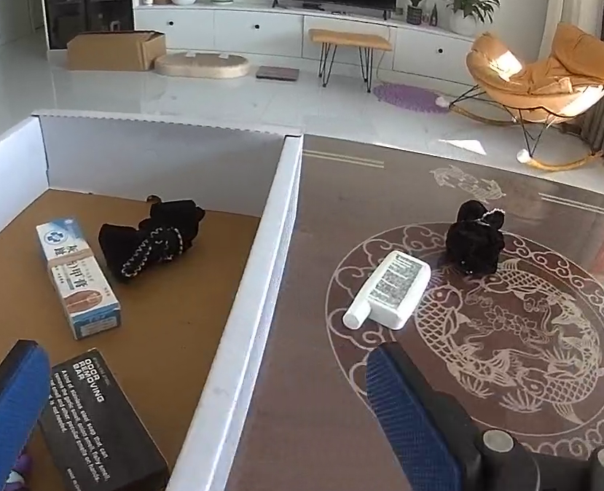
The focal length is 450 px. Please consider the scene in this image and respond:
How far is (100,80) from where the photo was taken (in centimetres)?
247.5

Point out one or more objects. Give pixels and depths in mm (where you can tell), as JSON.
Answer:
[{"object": "black scrunchie", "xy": [474, 234], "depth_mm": 443}, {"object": "black bar box", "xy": [99, 431], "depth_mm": 222}, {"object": "blue-and-white ointment carton", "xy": [79, 285], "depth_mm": 326}, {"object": "white sorting box", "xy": [274, 275]}, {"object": "black beaded cloth", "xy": [151, 234], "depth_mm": 372}, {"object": "white bottle", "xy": [390, 293], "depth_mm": 385}]

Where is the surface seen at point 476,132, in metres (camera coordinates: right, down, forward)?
(0.940, -0.565, 2.191)

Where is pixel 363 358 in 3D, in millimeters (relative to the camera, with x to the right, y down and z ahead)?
(51, 88, 345)

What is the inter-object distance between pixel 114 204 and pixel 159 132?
0.102 meters

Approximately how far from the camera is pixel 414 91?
2.639m

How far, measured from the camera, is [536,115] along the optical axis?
1800 millimetres

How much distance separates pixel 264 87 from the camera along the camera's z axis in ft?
8.161

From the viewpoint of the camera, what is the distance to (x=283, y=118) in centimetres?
211.9

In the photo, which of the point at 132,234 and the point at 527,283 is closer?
the point at 132,234

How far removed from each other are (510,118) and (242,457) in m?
2.646

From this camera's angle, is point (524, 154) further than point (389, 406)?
Yes

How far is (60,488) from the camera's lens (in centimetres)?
21.6

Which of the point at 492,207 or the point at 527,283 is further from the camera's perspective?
the point at 492,207

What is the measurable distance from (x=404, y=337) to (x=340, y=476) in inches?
5.47

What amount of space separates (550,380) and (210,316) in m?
0.302

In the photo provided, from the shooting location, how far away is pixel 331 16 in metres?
2.568

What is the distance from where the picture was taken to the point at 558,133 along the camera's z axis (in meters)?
2.429
